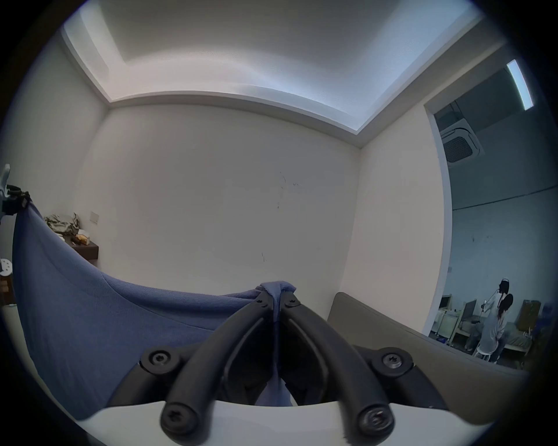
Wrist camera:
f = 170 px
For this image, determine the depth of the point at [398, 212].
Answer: About 84.4 centimetres
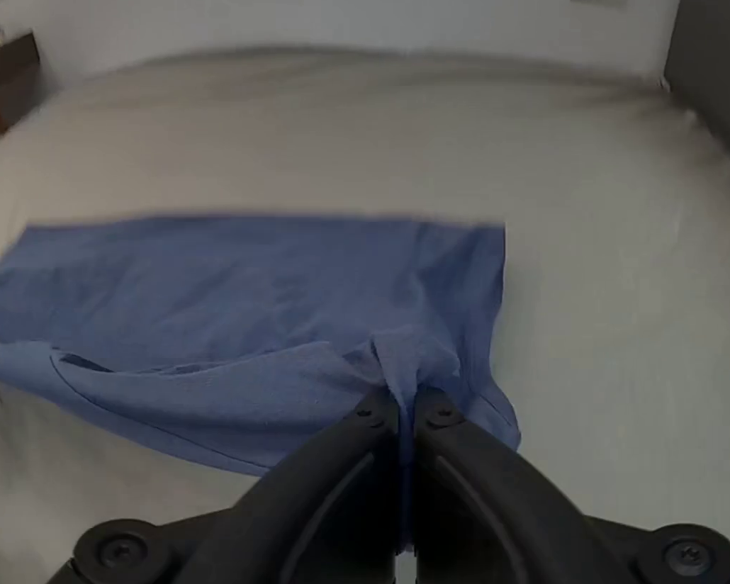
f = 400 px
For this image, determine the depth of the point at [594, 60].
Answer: About 90.4 centimetres
